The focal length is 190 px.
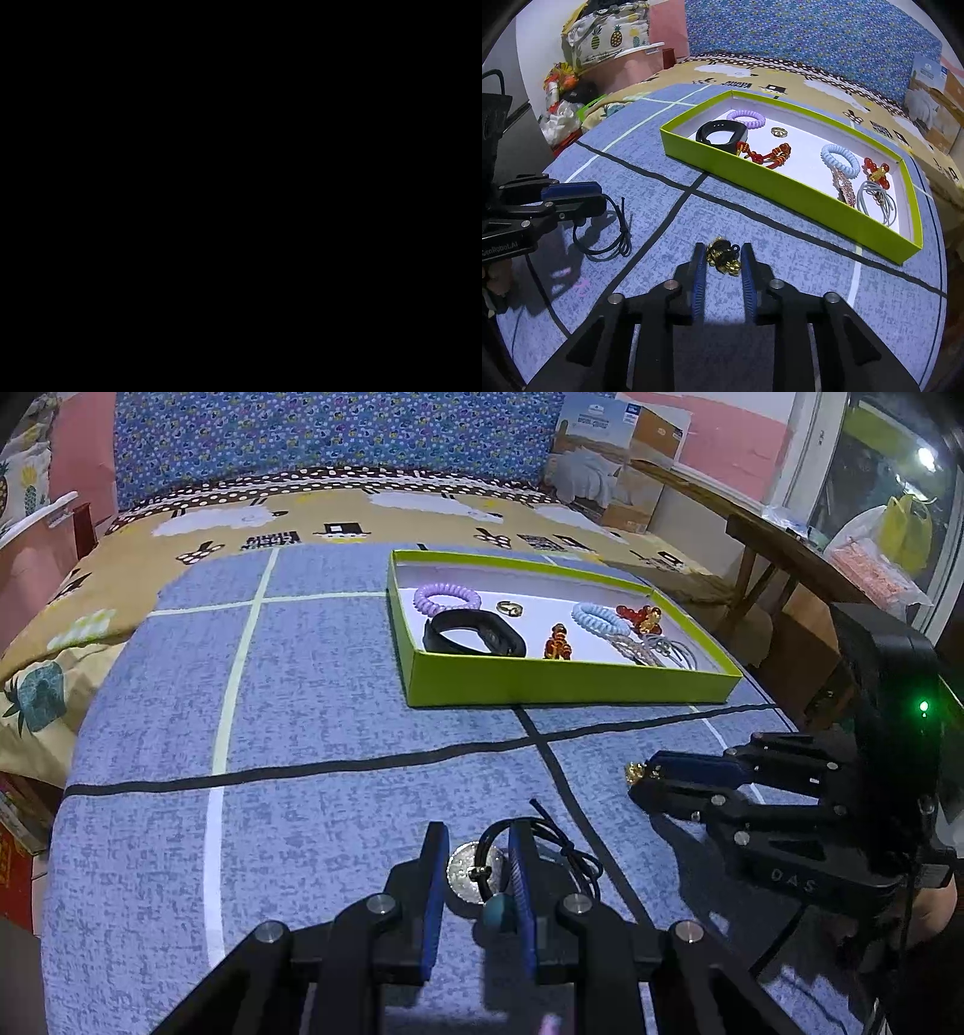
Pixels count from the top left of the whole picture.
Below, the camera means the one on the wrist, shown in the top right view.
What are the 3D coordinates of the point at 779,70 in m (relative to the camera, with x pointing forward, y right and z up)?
(0.792, 0.314, 0.719)

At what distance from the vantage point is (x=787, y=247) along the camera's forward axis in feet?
0.414

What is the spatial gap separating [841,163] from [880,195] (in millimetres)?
59

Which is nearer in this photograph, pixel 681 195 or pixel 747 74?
pixel 681 195

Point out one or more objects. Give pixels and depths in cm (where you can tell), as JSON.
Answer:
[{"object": "ring", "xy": [779, 131]}, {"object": "gold-and-black bracelet", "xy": [723, 256]}, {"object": "pink bin", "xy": [633, 68], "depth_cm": 71.8}, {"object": "lime-green tray", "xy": [783, 187], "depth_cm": 13.4}]

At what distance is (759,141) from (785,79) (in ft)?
2.393

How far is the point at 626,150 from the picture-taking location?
20.9 centimetres

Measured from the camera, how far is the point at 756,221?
14.0 centimetres

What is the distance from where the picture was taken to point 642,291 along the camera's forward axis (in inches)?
4.17

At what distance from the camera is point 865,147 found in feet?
0.614

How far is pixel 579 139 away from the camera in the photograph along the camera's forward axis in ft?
0.781

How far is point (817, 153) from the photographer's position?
0.196 metres

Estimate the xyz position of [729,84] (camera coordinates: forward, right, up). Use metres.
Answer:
(0.567, 0.026, 0.424)

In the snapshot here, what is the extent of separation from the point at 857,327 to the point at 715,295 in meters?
0.086

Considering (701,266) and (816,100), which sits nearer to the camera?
(701,266)

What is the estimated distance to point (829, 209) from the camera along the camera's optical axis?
120mm

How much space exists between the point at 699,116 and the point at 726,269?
0.614ft

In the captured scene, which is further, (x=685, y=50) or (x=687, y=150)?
(x=685, y=50)
